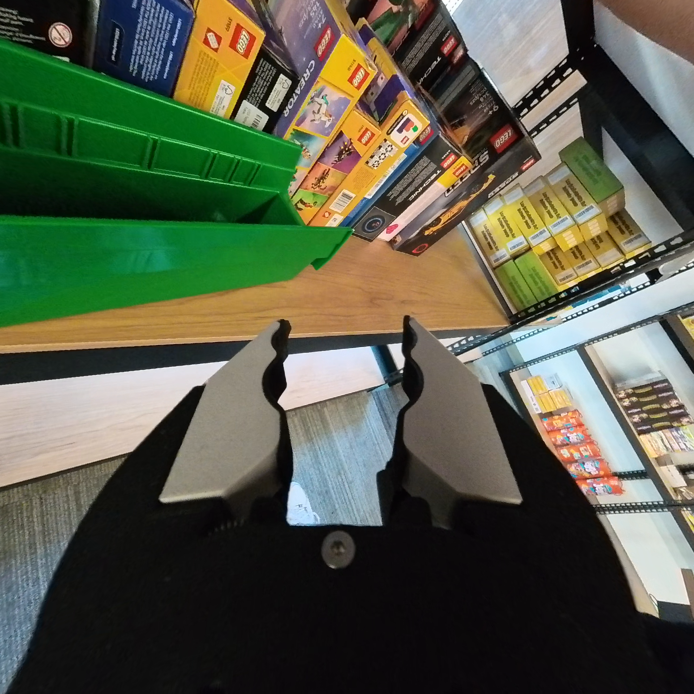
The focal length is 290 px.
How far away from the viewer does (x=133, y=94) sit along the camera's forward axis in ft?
0.585

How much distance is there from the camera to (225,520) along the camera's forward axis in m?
0.064

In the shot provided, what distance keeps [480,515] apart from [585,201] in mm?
1331

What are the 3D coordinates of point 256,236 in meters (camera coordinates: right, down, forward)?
(-0.064, -0.077, 0.205)

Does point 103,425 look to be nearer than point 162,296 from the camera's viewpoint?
No

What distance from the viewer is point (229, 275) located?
250mm

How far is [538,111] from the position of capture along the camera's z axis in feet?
3.123

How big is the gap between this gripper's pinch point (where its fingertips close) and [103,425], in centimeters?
72.7

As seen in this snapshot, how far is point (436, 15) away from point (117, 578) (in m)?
0.620

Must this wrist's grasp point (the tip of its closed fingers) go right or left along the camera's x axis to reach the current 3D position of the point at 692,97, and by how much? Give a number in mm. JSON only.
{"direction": "right", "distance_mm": 672}

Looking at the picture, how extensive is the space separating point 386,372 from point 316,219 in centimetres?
103.6

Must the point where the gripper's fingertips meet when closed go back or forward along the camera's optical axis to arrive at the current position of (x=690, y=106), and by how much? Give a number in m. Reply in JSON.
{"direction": "forward", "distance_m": 0.434}

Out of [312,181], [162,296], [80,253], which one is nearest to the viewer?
[80,253]

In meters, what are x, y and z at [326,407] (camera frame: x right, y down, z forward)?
(-0.082, 0.242, 1.169)

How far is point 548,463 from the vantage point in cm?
6.8

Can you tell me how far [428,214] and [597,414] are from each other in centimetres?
315.0

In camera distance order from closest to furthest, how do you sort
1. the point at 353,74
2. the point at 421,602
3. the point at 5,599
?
the point at 421,602 < the point at 353,74 < the point at 5,599

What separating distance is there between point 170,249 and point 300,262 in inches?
5.83

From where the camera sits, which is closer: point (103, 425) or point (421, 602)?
point (421, 602)

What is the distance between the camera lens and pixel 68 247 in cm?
13.2

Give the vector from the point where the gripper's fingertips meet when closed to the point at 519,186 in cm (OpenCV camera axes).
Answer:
(66.2, -59.9, 96.2)

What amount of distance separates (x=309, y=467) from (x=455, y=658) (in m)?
1.051

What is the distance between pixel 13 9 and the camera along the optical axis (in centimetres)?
14.8

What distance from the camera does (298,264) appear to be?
0.308 meters

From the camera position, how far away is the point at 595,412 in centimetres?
268.0

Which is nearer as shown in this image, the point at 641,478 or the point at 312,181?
the point at 312,181

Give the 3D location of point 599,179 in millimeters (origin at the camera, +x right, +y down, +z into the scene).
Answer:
(840, -556, 969)
